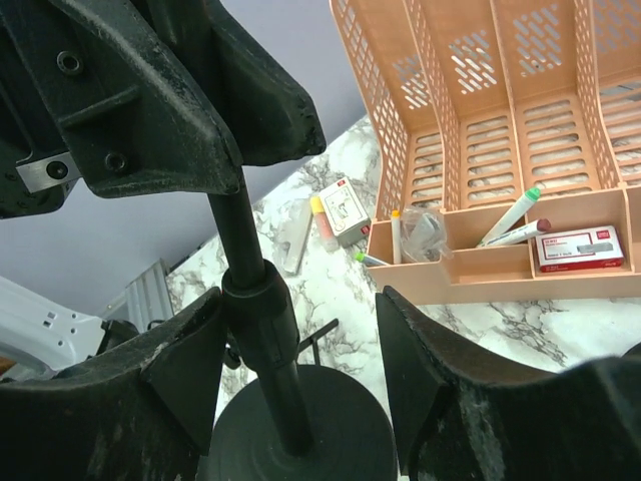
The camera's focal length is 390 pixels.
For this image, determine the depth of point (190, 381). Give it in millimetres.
92 millimeters.
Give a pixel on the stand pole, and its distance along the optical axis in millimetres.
(262, 312), 131 millimeters
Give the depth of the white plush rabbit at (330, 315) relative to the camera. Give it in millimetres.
I can't see the white plush rabbit here.
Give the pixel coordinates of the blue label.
I can't answer that: there isn't a blue label in the photo.
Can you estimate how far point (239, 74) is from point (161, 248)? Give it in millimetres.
771 millimeters.
